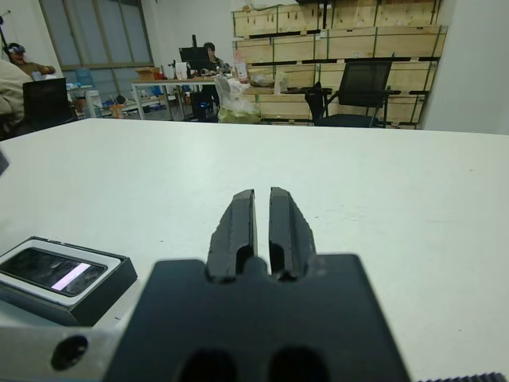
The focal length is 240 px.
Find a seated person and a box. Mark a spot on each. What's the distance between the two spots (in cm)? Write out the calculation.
Seated person: at (12, 83), depth ≈ 157.8 cm
Box: at (87, 299), depth ≈ 14.6 cm
Gap in the image plane ≈ 188.8 cm
Depth gap = 157.8 − 14.6 = 143.2 cm
Straight-line distance = √(gap in the image plane² + depth gap²) = √(188.8² + 143.2²) = 237.0 cm
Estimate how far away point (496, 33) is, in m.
1.547
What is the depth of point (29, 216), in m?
0.275
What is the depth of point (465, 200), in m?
0.268
